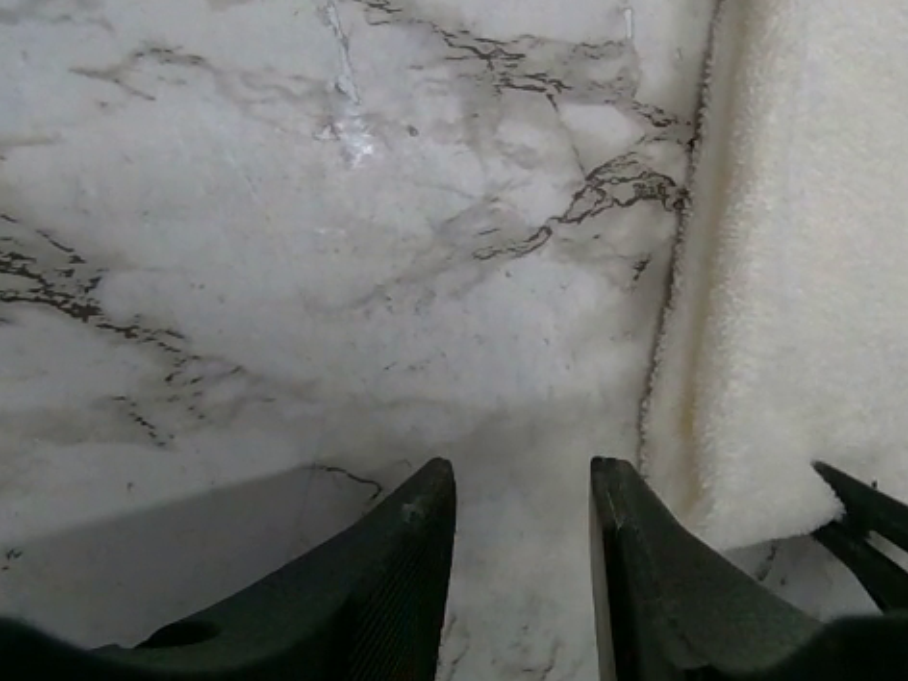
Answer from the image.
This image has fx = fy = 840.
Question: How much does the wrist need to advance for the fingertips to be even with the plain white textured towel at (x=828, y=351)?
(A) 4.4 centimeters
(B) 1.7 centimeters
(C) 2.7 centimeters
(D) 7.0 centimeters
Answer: D

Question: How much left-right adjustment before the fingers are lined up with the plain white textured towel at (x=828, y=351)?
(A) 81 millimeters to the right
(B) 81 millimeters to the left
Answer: A

